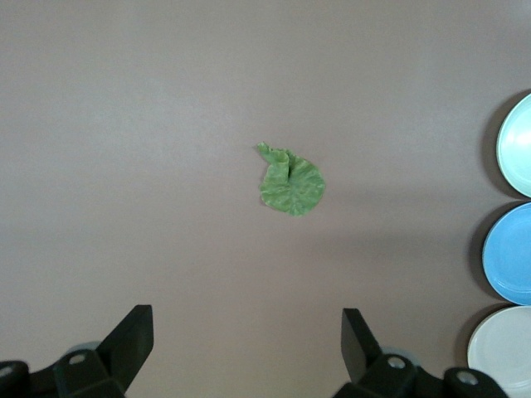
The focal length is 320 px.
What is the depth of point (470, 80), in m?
0.559
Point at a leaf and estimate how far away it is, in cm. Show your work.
Location: (292, 188)
Edge pixels: (274, 208), (296, 155)
Size in pixels = sqrt((296 - 274)**2 + (208 - 155)**2) = 57 px
True size ~ 10.4 cm
Depth = focal length * true size / size in pixels = 320 * 10.4 / 57 = 58.4 cm
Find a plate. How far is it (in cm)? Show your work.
Location: (508, 242)
Edge pixels: (506, 213), (506, 298)
Size in pixels = 298 - 213 = 85 px
True size ~ 16.1 cm
Depth = focal length * true size / size in pixels = 320 * 16.1 / 85 = 60.6 cm
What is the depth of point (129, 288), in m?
0.625
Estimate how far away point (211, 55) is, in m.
0.560
